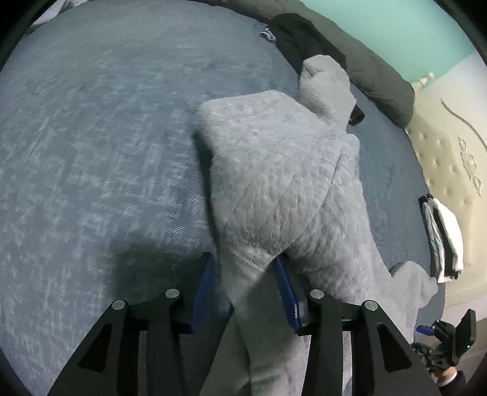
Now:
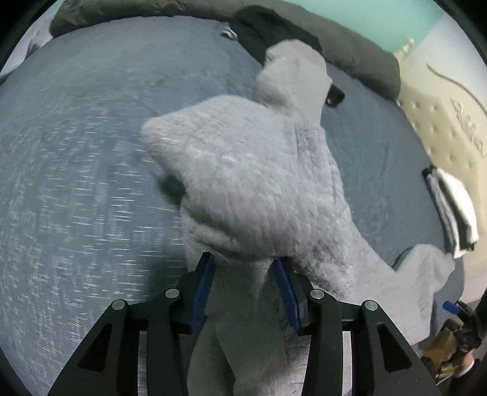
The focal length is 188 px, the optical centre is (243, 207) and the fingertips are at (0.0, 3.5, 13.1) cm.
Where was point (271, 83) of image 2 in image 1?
[315, 93]
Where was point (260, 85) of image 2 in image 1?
[305, 93]
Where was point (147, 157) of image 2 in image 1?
[205, 131]
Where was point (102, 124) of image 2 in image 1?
[155, 89]
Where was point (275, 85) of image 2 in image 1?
[318, 95]
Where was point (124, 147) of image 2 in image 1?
[182, 116]
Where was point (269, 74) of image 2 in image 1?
[314, 85]
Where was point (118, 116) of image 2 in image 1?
[172, 86]
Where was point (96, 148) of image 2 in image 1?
[149, 110]
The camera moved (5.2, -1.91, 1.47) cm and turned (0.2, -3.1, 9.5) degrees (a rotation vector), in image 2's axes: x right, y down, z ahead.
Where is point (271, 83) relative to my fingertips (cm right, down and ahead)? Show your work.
Same point in image 1: (315, 93)
Lens distortion: too large to triangulate
Depth ≈ 19.0 cm
Right of the camera ≈ 3.4 cm
Down from the camera ≈ -15.0 cm
From the fingertips = (right, down, depth) − fingertips = (3.4, -15.0, 19.0) − (0.0, 3.5, 13.1) = (3.4, -18.5, 5.9) cm
If I closed now, would that point be between the fingertips? no
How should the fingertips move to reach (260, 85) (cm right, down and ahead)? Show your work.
Same point in image 1: (305, 93)
Lens distortion: too large to triangulate
Depth ≈ 19.5 cm
Right of the camera ≈ 2.1 cm
Down from the camera ≈ -14.9 cm
From the fingertips = (right, down, depth) − fingertips = (2.1, -14.9, 19.5) − (0.0, 3.5, 13.1) = (2.1, -18.4, 6.4) cm
If I closed now, would that point be between the fingertips? no
